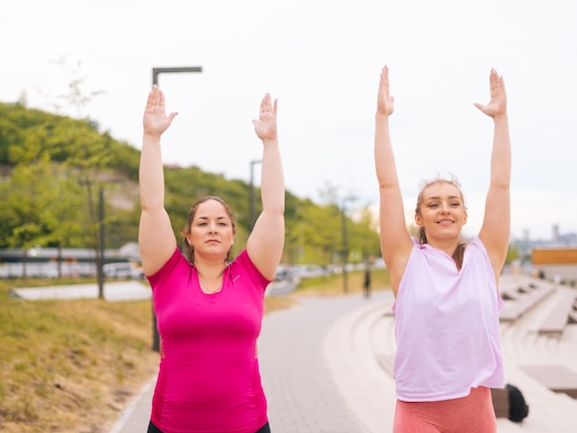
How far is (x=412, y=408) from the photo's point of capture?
2931 mm

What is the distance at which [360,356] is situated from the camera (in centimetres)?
1355

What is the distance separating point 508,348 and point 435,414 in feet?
44.0

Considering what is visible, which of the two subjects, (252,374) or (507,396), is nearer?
(252,374)

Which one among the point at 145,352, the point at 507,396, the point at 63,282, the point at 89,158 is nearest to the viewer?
the point at 507,396

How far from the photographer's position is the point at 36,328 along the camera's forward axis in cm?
1057

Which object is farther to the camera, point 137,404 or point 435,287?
point 137,404

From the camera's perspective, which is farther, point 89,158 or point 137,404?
point 89,158

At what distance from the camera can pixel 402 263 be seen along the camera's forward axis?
3.12 metres

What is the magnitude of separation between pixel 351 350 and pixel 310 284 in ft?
111

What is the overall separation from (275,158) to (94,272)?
54.1m

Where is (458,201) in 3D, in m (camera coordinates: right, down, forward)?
(0.77, -0.07, 3.19)

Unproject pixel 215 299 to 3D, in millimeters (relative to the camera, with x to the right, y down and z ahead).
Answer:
(-295, 336, 2863)

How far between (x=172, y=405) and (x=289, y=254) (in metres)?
65.8

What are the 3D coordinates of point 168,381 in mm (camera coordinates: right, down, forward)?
(-492, 673, 2880)

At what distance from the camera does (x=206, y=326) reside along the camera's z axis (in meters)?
2.79

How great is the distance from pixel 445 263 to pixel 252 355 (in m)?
0.92

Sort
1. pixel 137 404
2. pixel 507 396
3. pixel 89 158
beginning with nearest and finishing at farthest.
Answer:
pixel 507 396, pixel 137 404, pixel 89 158

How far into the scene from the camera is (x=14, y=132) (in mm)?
70814

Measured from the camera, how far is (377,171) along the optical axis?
3277 mm

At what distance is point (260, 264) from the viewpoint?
3042mm

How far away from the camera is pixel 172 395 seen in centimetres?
286

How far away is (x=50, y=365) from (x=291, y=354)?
573 cm
